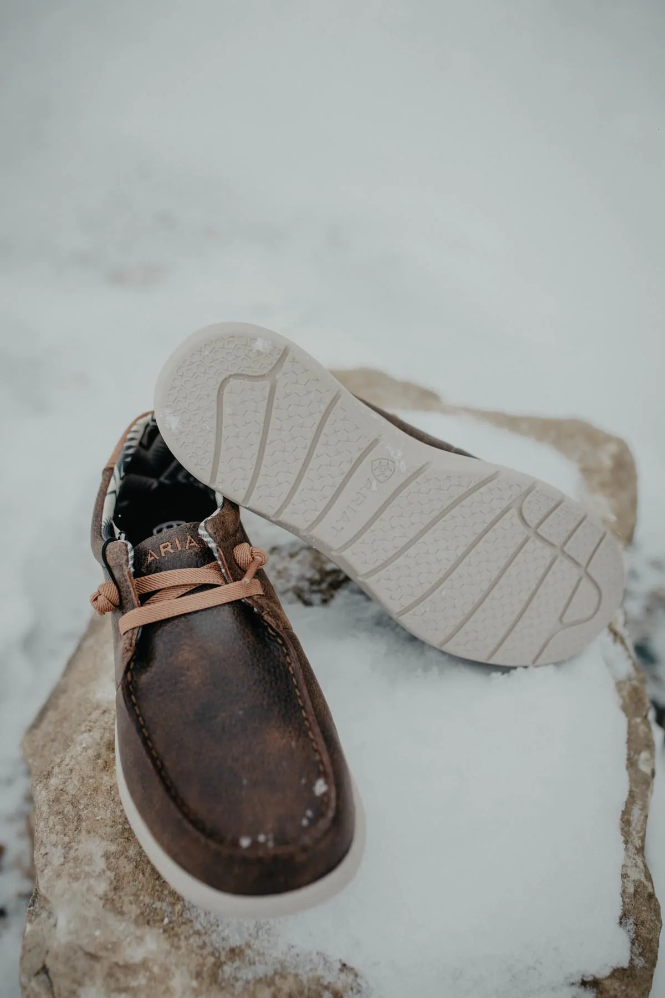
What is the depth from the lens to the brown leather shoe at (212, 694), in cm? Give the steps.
Edges: (130, 425), (291, 913)
Actual span parallel to the image plane ≈ 23.2 cm
Apparent span = √((291 − 130)² + (913 − 425)²) = 514 px
Focal length ≈ 990 px
Depth = focal length × actual span / apparent span = 990 × 23.2 / 514 = 44.7 cm
